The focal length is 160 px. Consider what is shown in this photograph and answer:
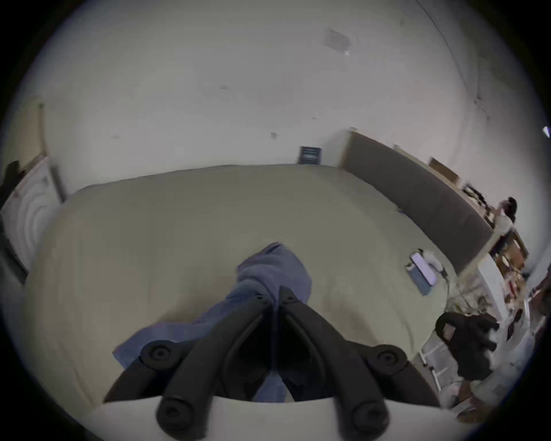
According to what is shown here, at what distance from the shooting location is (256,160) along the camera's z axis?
102.5 centimetres

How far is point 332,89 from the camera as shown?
0.839 metres

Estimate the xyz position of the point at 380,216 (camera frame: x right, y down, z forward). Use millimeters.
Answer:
(505, -20, 685)

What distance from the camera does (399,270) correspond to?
46.7 cm

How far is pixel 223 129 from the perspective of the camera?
81.8cm

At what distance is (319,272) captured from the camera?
0.431m

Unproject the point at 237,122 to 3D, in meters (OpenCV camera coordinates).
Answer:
(-0.222, -0.573, 0.823)

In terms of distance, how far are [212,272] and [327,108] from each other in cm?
119.8

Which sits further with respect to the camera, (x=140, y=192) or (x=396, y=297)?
(x=140, y=192)

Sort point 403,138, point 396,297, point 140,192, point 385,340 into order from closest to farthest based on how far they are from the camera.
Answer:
point 385,340
point 396,297
point 140,192
point 403,138

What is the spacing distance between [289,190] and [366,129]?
106.6 centimetres

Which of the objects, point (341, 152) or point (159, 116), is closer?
point (159, 116)

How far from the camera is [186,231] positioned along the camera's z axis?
0.462 metres

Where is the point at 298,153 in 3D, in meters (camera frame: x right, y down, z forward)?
(0.160, -0.488, 1.104)

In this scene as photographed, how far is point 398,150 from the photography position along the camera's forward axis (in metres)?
1.401

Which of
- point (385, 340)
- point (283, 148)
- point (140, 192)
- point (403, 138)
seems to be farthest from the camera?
point (403, 138)

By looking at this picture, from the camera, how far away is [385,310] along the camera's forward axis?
1.148 ft

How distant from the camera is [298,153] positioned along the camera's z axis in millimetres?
1101

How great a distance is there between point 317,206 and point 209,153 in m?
0.698

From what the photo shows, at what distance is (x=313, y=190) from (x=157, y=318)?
2.599 ft

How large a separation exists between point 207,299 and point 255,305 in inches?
12.04

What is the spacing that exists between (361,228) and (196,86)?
1065 mm

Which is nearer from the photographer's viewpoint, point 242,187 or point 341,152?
point 242,187
